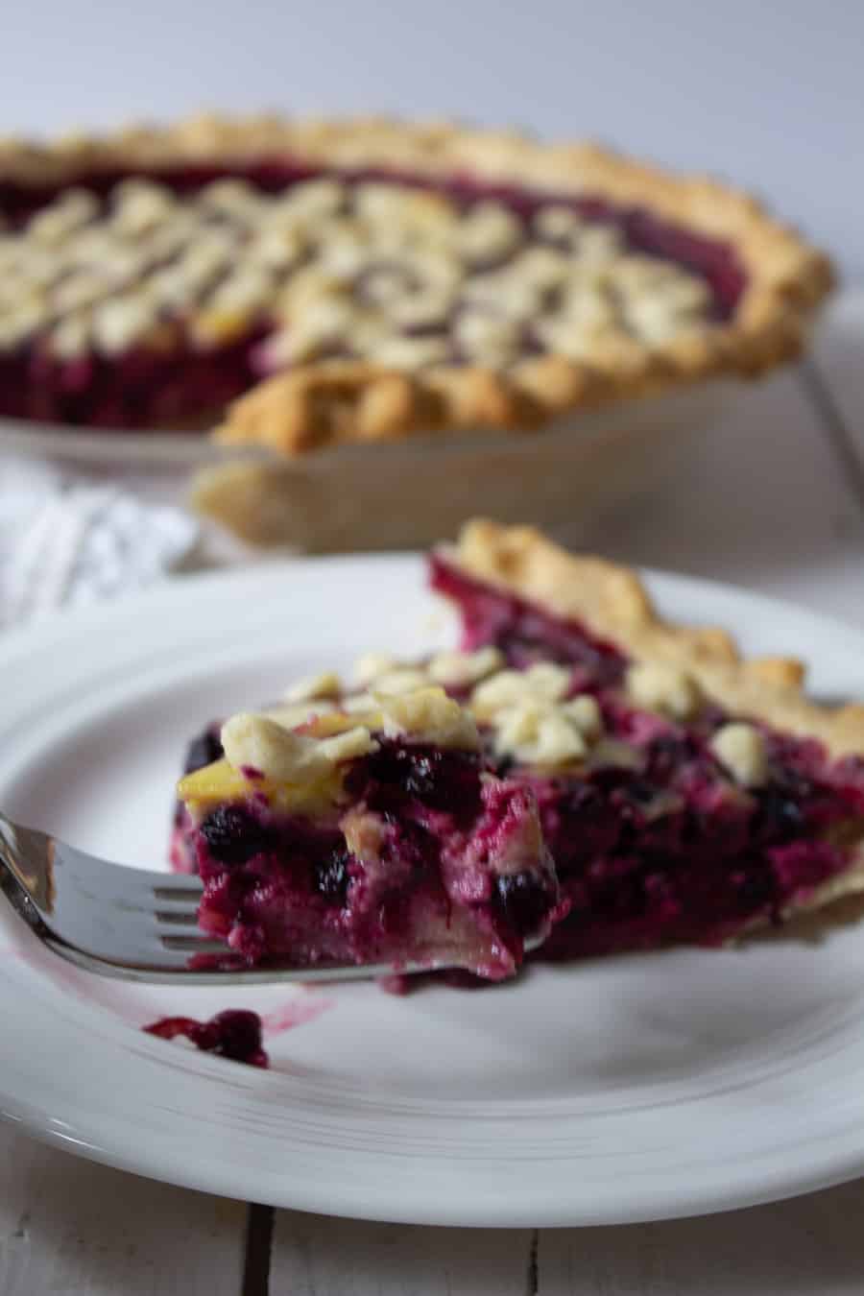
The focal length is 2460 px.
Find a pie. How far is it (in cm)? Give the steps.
Pixel: (363, 837)
Edge pixels: (179, 793), (555, 878)
Apparent span = sqrt((555 - 179)**2 + (878 - 793)**2) = 385 px
Real span ~ 5.8 cm
Distance from the camera = focal length * real span / apparent span = 2460 * 5.8 / 385 = 37.1 cm
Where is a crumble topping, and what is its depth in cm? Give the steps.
Pixel: (663, 689)
Edge pixels: (627, 673), (698, 706)
Apparent span = sqrt((698 - 627)**2 + (706 - 673)**2) = 78 px
Real span ~ 1.4 cm
Distance from the camera = focal length * real span / apparent span = 2460 * 1.4 / 78 = 44.2 cm
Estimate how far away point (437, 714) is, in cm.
37.6
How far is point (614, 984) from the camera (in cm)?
40.8
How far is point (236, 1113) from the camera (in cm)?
34.8
